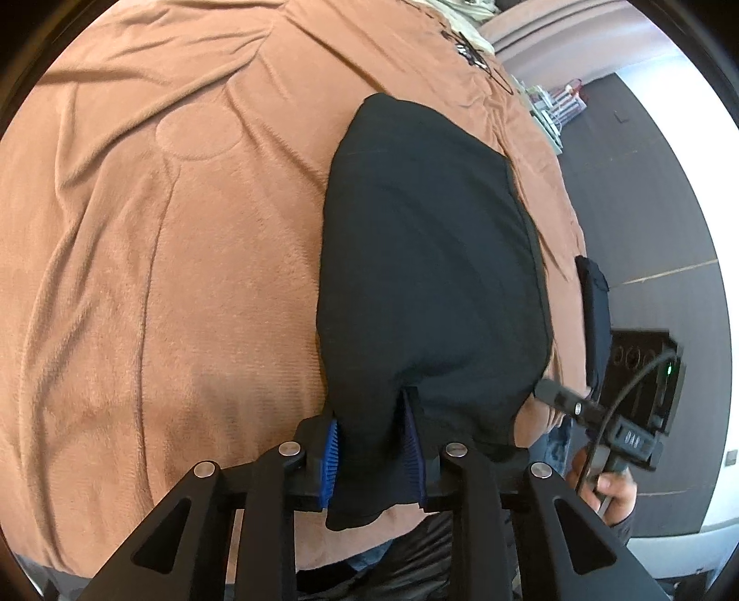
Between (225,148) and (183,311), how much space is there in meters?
0.092

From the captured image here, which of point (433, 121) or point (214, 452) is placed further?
point (433, 121)

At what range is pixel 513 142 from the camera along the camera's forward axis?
1.290ft

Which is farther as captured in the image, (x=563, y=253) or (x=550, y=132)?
(x=550, y=132)

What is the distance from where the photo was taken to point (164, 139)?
0.099m

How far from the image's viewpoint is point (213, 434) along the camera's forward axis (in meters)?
0.099

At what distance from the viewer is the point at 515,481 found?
0.199 feet

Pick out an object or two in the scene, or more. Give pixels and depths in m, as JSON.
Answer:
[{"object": "brown blanket", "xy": [161, 230], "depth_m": 0.098}]

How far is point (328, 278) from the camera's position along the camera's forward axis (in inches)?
4.72

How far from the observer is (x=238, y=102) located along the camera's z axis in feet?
0.413

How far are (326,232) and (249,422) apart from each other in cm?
9.1

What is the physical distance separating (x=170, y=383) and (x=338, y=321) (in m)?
0.075

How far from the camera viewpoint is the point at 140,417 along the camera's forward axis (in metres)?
0.083

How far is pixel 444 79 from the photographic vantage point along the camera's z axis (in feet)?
0.963

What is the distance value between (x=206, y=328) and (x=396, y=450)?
0.097 metres

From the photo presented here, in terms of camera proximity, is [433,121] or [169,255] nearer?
[169,255]

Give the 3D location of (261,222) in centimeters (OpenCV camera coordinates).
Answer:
(-5.4, -4.8, 12.8)

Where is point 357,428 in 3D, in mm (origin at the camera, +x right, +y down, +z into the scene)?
(-5, 42, 107)
